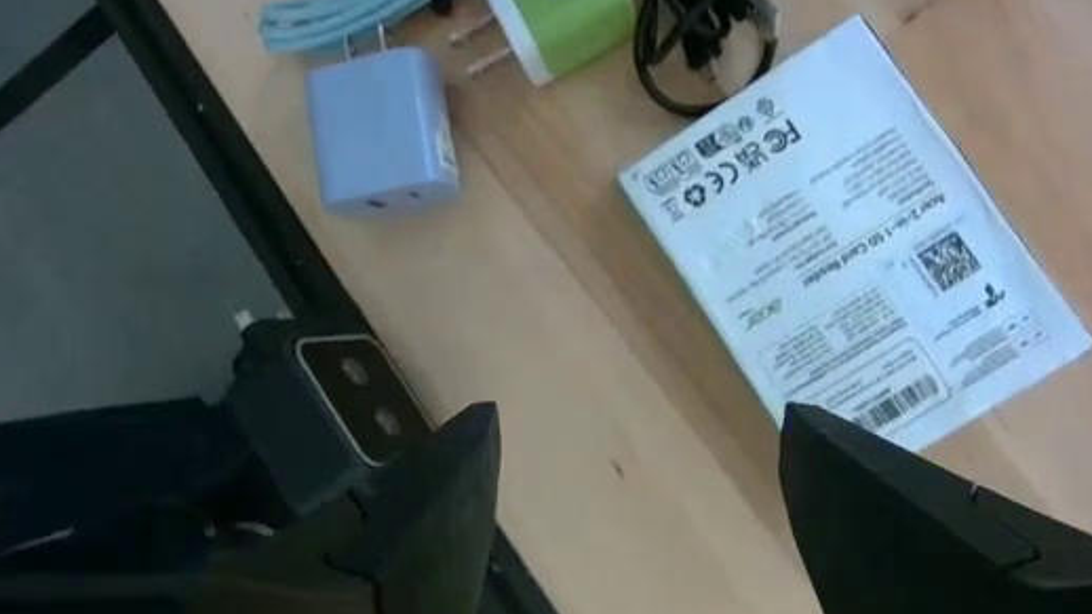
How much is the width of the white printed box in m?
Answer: 0.084 m
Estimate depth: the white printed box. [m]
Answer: 0.195 m
